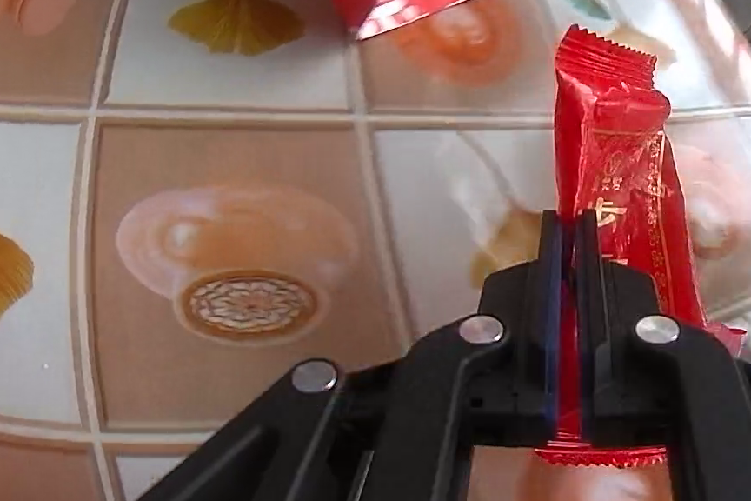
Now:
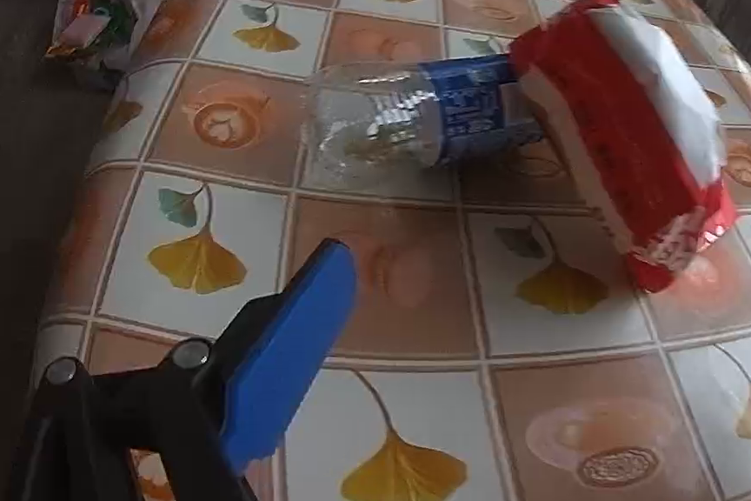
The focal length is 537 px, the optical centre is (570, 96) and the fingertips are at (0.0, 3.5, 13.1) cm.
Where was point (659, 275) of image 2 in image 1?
out of view
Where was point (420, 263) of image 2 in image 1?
out of view
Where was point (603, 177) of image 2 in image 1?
out of view
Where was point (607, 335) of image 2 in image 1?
[281, 92]
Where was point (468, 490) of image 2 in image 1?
[30, 304]
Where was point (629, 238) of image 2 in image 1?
out of view
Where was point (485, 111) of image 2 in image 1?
out of view
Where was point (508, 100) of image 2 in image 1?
out of view
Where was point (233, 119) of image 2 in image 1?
out of view
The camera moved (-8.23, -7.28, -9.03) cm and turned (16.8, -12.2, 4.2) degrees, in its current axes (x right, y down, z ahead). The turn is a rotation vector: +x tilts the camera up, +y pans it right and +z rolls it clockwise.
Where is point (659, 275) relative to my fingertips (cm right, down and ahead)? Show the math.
In image 1: out of view, so can't triangulate
Depth ≈ 27.1 cm
Right of the camera ≈ 4.7 cm
Down from the camera ≈ 9.5 cm
Offset = (right, down, depth) - fingertips = (4.7, 9.5, 27.1) - (0.0, 3.5, 13.1) = (4.7, 6.0, 14.0) cm
Between the fingers? no
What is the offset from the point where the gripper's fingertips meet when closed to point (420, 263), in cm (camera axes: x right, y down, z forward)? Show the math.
In image 1: out of view, so can't triangulate
Depth ≈ 26.6 cm
Right of the camera ≈ -8.0 cm
Down from the camera ≈ 8.8 cm
Offset = (right, down, depth) - fingertips = (-8.0, 8.8, 26.6) - (0.0, 3.5, 13.1) = (-8.0, 5.3, 13.5) cm
Between the fingers? no
